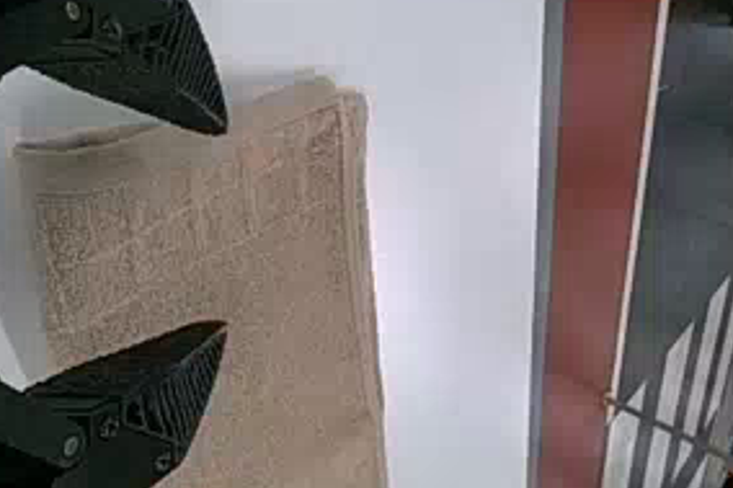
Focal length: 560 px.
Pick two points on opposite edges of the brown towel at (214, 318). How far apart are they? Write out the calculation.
True span ≈ 18.1 cm
Edge pixels: (46, 330), (373, 308)
Apparent span = √((373 - 46)² + (330 - 308)²) = 328 px
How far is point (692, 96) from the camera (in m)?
3.233
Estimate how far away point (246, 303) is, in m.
0.294
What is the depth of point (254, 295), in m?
0.297
